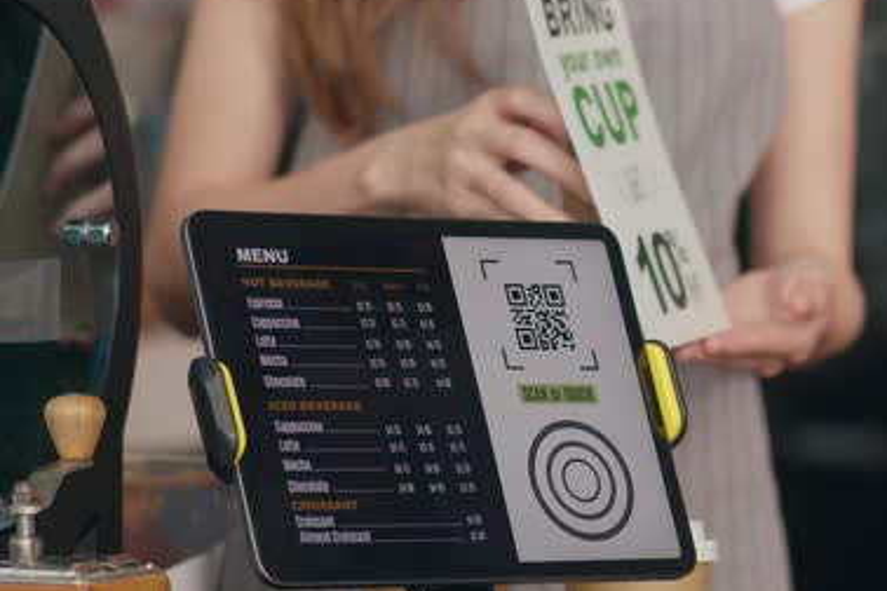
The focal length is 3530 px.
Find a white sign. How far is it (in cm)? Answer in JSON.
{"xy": [623, 148], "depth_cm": 226.3}
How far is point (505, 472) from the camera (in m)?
1.861
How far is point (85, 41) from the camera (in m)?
2.032
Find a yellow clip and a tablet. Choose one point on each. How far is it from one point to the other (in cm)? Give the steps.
Yellow clip: at (662, 390), depth ~ 193.3 cm
Tablet: at (437, 399), depth ~ 185.7 cm
Gap in the image plane ~ 11.8 cm
Depth gap = 193.3 - 185.7 = 7.6 cm
Straight-line distance = sqrt(gap in the image plane**2 + depth gap**2) = sqrt(11.8**2 + 7.6**2) = 14.0 cm
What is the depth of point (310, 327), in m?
1.829
